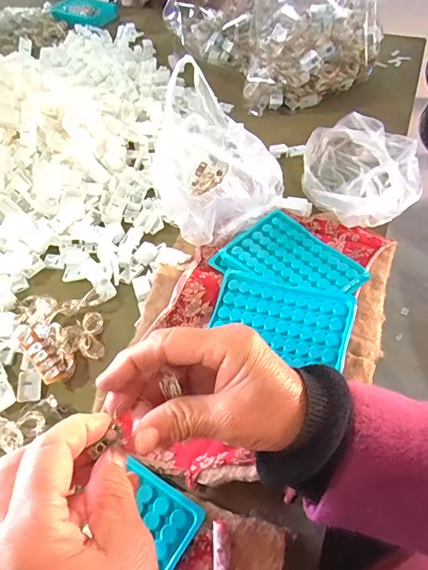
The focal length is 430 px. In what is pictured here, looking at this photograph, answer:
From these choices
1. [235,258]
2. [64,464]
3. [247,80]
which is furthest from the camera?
[247,80]

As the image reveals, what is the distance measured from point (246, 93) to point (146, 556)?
65.4cm

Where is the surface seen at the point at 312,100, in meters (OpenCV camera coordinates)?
(0.158, -0.295, 0.682)

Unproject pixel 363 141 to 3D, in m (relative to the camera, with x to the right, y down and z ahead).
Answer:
(0.197, -0.188, 0.561)

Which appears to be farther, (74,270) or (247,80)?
(247,80)

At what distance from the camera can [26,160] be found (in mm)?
533

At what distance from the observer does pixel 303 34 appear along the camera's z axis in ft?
2.031

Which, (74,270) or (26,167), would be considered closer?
(74,270)

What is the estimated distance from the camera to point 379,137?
0.555 meters

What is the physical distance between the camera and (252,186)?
1.379 feet

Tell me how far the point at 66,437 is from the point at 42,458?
17 millimetres

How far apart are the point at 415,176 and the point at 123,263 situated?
14.00 inches

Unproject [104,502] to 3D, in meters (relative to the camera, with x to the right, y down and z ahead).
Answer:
(-0.053, 0.107, 0.209)

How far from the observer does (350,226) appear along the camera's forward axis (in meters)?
0.488

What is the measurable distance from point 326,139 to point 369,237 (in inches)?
7.49

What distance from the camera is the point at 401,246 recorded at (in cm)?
134.2

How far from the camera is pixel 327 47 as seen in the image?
62.7cm

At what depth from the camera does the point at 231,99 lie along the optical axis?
70.5cm

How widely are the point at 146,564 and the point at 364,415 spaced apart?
152 mm

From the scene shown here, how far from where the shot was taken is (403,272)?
1.336m

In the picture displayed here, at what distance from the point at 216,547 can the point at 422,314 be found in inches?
45.15

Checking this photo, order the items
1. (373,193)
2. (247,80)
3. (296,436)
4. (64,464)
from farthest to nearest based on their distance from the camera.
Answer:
(247,80) > (373,193) > (296,436) > (64,464)

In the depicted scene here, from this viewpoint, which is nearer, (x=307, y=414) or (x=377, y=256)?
(x=307, y=414)
